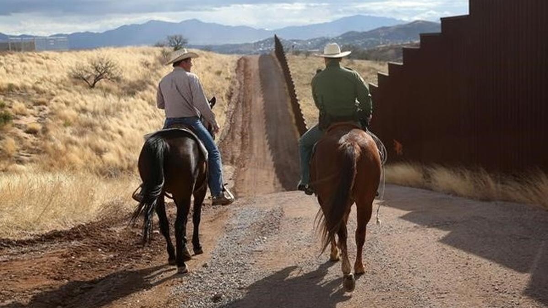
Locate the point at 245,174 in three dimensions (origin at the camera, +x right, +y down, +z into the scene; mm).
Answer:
(-994, 732, 23125)

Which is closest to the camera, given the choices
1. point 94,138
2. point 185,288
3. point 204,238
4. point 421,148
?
point 185,288

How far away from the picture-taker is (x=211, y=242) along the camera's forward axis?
34.5 feet

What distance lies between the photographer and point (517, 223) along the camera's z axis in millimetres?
9781

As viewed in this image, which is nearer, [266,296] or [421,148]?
[266,296]

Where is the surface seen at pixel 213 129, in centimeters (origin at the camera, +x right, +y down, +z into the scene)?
(-93, -38, 1020)

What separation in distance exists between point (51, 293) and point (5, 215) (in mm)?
3646

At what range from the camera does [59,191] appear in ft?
42.1

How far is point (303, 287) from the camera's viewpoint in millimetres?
7578

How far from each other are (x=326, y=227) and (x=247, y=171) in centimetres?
1677

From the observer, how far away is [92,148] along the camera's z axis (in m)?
24.0

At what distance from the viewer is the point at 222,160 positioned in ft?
83.5

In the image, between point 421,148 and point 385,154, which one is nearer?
point 385,154

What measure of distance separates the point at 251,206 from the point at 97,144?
12.3 m

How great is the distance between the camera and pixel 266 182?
2184cm

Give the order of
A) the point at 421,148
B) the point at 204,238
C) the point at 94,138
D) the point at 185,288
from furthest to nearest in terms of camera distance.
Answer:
the point at 94,138, the point at 421,148, the point at 204,238, the point at 185,288

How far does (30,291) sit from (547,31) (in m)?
10.3

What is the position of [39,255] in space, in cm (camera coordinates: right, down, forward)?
(-340, 147, 963)

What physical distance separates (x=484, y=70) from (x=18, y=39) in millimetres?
61349

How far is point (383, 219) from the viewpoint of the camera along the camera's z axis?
1087 cm

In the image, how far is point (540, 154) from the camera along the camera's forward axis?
1323cm

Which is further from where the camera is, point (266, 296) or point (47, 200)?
point (47, 200)

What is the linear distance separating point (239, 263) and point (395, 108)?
12.0 m
